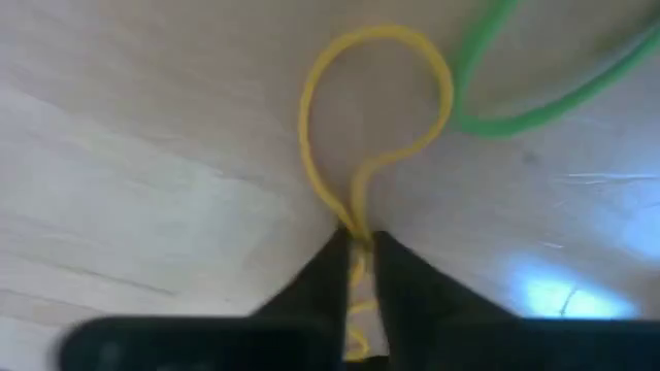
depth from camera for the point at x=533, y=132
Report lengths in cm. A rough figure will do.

Approx. 8 centimeters

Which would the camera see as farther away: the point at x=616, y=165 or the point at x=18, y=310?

The point at x=18, y=310

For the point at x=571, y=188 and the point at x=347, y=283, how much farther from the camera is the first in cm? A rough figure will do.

Approx. 2 centimeters

